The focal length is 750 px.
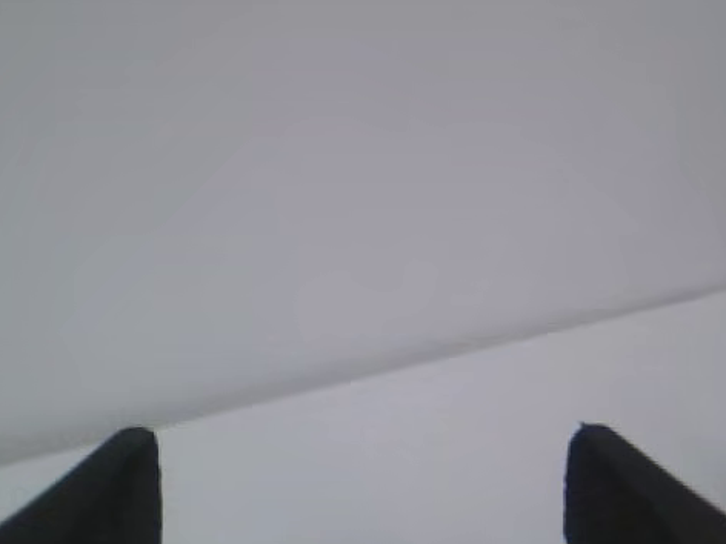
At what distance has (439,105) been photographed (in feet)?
1.809

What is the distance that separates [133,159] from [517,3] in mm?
304

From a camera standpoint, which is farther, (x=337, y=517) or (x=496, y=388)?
(x=496, y=388)

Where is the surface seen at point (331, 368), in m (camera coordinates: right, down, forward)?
(-0.024, 0.074, 0.583)

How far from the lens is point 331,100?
50.6 cm

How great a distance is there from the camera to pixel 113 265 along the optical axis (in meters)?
0.469

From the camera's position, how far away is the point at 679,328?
74.0cm

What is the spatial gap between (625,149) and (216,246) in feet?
1.246

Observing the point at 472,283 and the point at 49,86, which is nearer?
the point at 49,86

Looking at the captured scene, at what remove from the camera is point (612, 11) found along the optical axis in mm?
613

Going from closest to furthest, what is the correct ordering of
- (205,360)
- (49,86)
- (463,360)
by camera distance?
(49,86) → (205,360) → (463,360)

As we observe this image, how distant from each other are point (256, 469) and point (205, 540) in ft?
0.231

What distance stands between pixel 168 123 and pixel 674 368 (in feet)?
1.529

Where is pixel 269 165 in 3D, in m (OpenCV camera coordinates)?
(-0.061, -0.071, 0.499)

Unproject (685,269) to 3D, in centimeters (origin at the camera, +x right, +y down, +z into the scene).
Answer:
(32.4, -0.2, 77.1)

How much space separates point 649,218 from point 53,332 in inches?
20.95

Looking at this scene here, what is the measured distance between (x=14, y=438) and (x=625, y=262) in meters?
0.541

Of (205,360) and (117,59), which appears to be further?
(205,360)

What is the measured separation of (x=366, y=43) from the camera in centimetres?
50.7

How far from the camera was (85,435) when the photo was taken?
503mm

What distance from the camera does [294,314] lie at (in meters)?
0.548

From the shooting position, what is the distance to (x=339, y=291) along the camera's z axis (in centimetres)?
56.2

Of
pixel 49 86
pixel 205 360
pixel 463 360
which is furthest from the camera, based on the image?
pixel 463 360
